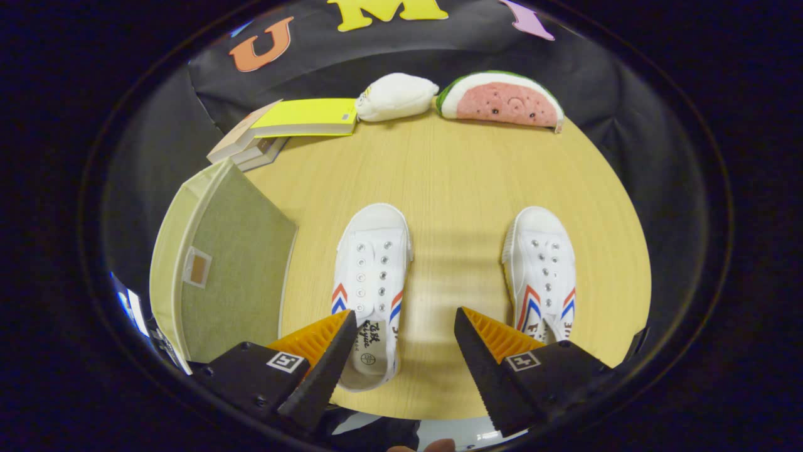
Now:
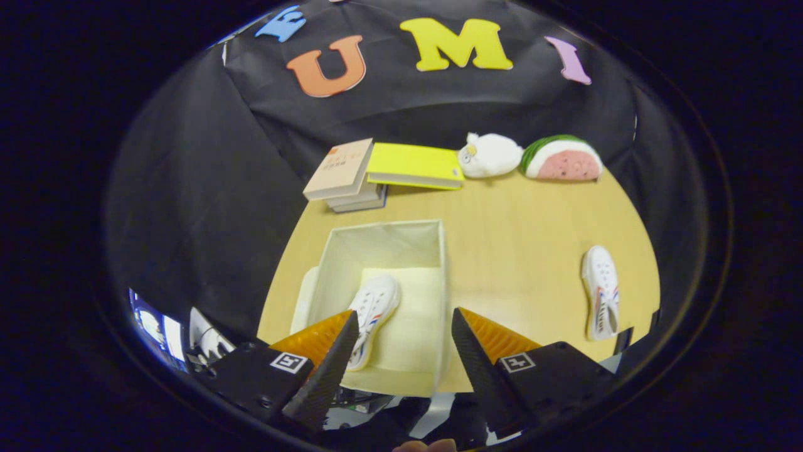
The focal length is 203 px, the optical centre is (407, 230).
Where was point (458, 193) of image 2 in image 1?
[347, 139]
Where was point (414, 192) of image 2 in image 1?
[305, 143]
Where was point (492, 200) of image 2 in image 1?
[384, 145]
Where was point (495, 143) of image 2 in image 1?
[398, 80]
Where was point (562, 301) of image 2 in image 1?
[450, 301]
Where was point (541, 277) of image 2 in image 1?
[414, 251]
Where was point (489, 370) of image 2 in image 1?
on the gripper
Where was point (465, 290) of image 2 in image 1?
[300, 258]
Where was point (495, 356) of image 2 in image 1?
on the gripper
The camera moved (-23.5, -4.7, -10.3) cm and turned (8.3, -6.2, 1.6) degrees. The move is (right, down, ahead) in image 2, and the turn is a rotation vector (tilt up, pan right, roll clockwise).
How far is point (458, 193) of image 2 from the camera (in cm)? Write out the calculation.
In image 1: (347, 139)
Lens distortion: too large to triangulate
Estimated depth ≈ 54.8 cm
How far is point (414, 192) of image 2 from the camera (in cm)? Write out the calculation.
In image 1: (305, 143)
Lens distortion: too large to triangulate
Estimated depth ≈ 58.8 cm
